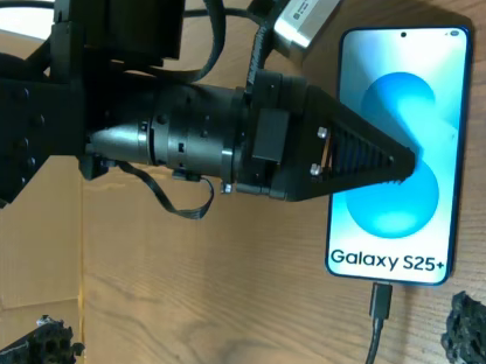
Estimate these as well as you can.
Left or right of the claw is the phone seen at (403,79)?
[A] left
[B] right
B
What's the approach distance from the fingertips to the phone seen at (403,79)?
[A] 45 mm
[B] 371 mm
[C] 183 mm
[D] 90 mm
C
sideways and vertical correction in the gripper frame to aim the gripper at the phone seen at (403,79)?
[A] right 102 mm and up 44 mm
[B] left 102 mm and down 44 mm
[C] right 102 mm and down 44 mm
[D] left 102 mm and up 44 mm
A
